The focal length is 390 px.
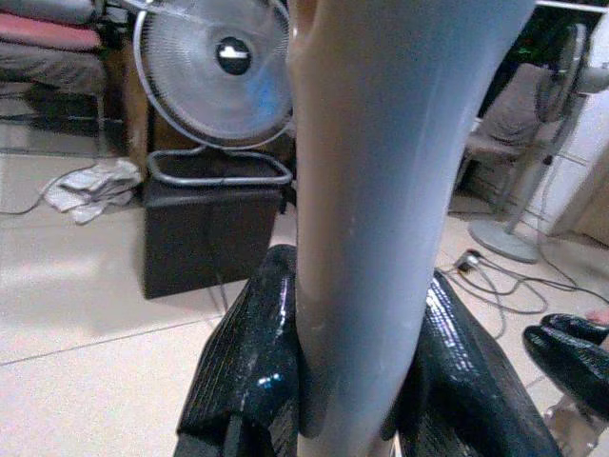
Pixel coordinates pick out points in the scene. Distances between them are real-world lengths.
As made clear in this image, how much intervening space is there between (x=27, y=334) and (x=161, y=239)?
33.9cm

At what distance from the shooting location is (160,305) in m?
0.98

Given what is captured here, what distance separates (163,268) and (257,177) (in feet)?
1.11

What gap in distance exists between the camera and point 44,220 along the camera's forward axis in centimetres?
114.3

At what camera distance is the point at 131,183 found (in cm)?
129.8

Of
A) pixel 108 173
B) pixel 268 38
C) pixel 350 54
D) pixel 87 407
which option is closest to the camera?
pixel 350 54

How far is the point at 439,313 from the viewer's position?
63 millimetres

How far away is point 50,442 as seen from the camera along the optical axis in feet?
2.24

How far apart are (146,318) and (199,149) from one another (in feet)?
1.61

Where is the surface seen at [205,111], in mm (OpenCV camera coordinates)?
(-250, -286, 932)

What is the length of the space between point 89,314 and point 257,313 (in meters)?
1.00

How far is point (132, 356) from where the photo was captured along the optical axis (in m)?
0.85

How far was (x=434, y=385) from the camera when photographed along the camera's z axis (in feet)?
0.18

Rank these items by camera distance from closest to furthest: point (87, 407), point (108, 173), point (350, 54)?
point (350, 54) < point (87, 407) < point (108, 173)

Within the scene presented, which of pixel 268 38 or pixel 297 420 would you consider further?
pixel 268 38

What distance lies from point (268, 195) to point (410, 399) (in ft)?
3.26

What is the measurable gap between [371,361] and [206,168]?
102.8cm

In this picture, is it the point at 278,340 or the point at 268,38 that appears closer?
the point at 278,340

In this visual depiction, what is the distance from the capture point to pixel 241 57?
0.92 metres

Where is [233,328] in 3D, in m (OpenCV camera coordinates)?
(-0.013, 0.017, 0.066)

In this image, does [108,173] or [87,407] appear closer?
[87,407]

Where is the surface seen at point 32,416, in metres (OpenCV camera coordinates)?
(-0.506, 0.341, 0.709)

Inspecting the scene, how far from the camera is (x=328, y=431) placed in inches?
2.60
